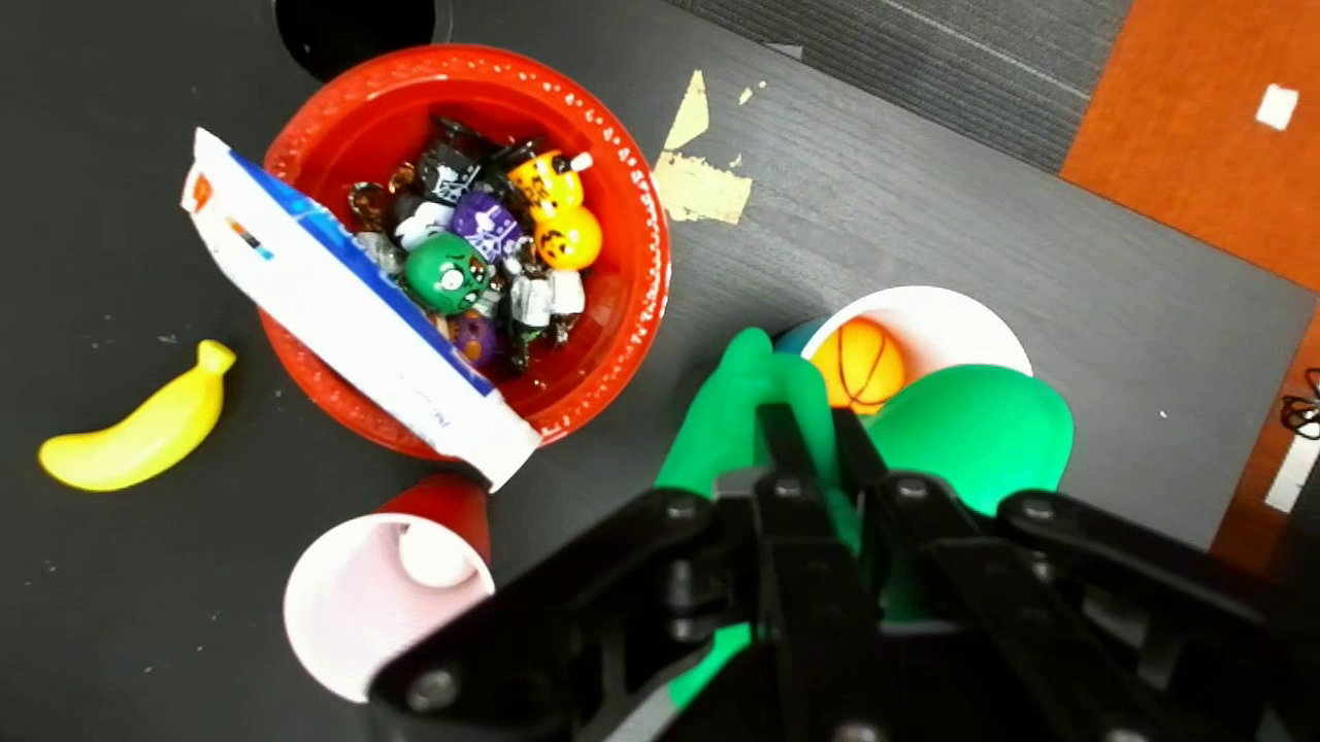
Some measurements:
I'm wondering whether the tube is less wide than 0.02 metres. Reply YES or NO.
NO.
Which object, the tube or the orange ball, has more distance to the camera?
In this photo, of the tube and the orange ball, the more distant one is the orange ball.
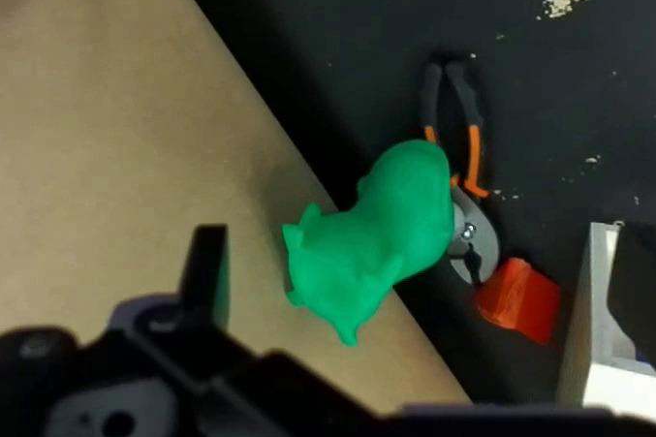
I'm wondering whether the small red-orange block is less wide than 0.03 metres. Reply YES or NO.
NO.
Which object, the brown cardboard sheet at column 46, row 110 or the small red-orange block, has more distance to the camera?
In this photo, of the brown cardboard sheet and the small red-orange block, the more distant one is the small red-orange block.
